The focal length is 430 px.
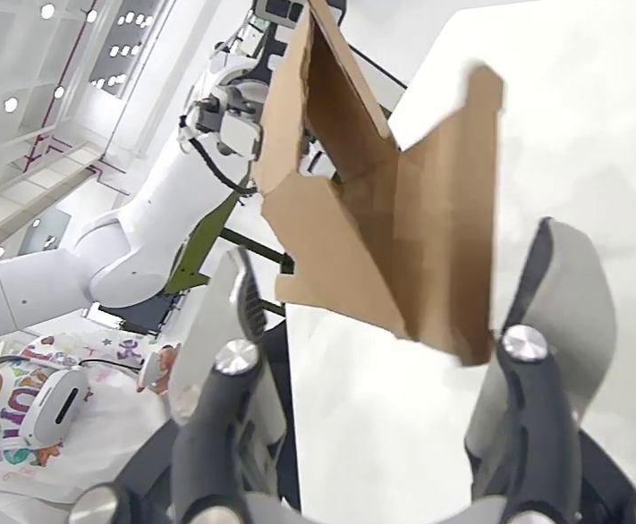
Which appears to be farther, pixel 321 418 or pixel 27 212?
pixel 27 212

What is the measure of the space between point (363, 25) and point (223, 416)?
3.92 metres

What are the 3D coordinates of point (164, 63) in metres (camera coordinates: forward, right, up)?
(5.816, -2.031, 2.626)

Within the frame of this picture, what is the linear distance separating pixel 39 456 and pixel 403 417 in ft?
2.71

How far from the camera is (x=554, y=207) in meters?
0.30

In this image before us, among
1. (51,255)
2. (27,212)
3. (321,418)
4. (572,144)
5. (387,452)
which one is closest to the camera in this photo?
(572,144)

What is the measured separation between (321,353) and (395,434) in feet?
0.74

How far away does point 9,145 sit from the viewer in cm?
599.0

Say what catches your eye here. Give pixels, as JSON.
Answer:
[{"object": "carton", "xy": [386, 213]}]

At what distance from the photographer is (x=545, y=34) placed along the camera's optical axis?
1.254 ft

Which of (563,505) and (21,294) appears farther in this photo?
(21,294)

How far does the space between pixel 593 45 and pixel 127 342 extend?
1.13m

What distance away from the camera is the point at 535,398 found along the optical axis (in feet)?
0.23

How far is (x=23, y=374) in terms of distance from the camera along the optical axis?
3.166 feet

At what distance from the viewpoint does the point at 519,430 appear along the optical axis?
0.07 m

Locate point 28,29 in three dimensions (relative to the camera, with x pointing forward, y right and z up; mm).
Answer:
(5291, -3423, 2748)

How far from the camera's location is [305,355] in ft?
2.11

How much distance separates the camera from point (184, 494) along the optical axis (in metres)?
0.07
